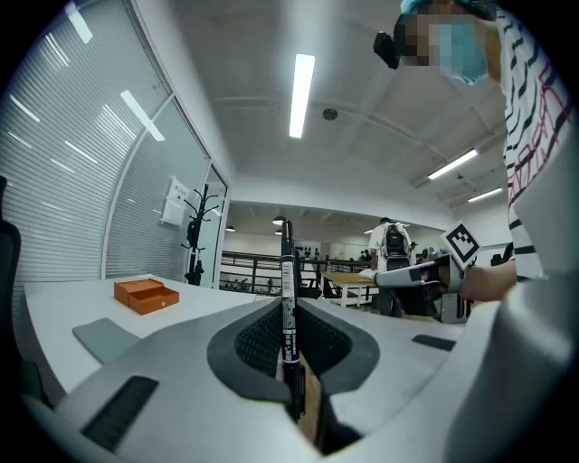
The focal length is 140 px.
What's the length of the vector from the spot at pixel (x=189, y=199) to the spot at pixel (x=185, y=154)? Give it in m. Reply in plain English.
The distance is about 0.54 m.
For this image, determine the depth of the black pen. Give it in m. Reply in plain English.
Roughly 0.10 m from the viewpoint.
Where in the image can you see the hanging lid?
I can't tell, because I don't see any hanging lid.
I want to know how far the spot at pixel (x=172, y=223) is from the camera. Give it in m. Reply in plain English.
1.20 m, roughly.
